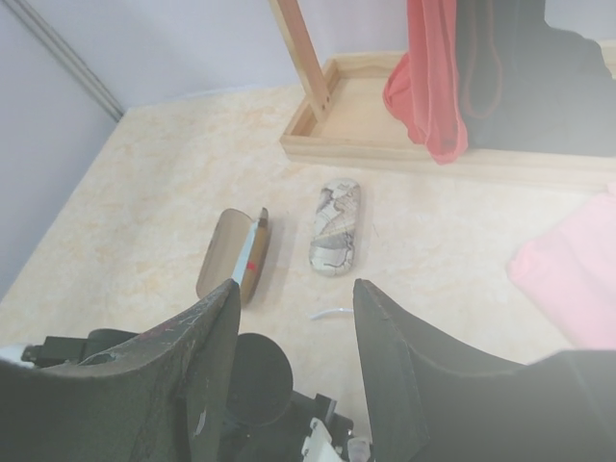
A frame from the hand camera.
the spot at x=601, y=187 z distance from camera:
17.9 inches
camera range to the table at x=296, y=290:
21.0 inches
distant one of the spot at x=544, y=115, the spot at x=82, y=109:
the spot at x=82, y=109
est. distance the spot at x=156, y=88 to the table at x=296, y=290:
27.8 inches
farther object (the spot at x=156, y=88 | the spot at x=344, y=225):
the spot at x=156, y=88
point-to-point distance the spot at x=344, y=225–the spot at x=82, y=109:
31.9 inches
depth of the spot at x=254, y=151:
28.8 inches
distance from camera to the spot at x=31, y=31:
32.8 inches
